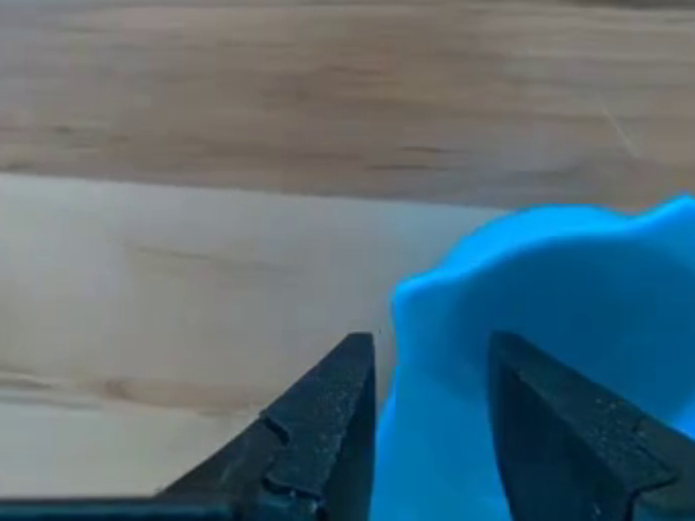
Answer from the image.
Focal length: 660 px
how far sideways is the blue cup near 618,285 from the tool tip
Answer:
3 centimeters to the right
